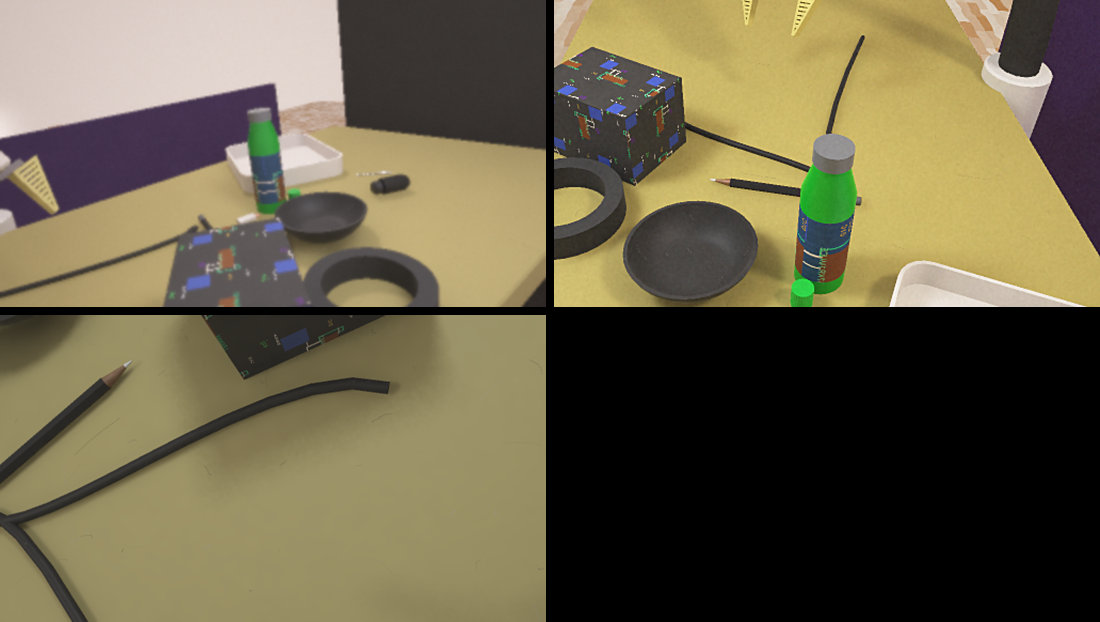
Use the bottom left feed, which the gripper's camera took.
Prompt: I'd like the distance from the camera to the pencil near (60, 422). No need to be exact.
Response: 11 inches

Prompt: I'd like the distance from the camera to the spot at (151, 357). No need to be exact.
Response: 11 inches

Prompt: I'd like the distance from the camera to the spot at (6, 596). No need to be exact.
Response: 10 inches

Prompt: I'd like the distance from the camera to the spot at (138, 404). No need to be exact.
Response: 11 inches

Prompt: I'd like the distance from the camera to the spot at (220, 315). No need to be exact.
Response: 8 inches

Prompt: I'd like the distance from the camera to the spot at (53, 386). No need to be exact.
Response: 11 inches

